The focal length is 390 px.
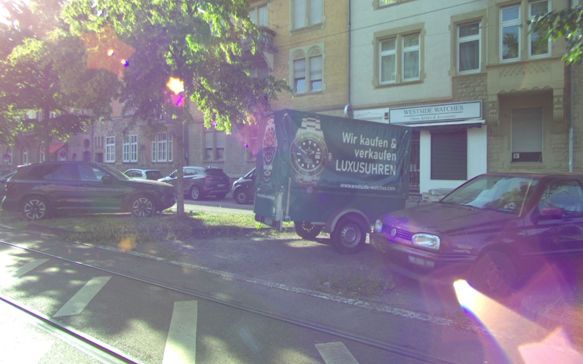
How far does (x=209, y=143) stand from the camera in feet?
81.1

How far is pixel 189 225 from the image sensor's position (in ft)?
29.7

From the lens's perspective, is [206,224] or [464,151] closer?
[206,224]

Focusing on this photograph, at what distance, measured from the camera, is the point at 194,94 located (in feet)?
28.4

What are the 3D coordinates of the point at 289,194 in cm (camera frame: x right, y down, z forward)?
(-5, 20, 623)

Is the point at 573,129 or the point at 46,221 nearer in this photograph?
the point at 46,221

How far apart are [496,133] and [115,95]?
13750 millimetres

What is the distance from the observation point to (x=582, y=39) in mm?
3966

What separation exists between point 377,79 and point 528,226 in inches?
582

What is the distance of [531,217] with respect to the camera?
4.38 meters

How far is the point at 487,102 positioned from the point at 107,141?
27.6 m

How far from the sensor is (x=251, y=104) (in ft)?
30.2

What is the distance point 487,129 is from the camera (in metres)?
15.6

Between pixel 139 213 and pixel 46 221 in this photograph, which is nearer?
pixel 46 221

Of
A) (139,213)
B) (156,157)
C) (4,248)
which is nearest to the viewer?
(4,248)

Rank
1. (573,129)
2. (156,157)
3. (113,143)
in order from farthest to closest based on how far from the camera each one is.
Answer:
(113,143)
(156,157)
(573,129)

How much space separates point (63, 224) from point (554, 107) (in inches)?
644

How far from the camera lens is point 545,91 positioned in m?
14.1

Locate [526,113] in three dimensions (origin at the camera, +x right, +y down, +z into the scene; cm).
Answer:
(889, -253, 1507)

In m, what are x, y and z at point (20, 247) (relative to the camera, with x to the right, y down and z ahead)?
(-5.34, 1.24, 7.56)

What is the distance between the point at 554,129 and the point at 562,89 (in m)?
1.60

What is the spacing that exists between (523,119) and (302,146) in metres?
12.5

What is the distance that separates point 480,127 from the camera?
15.4 metres
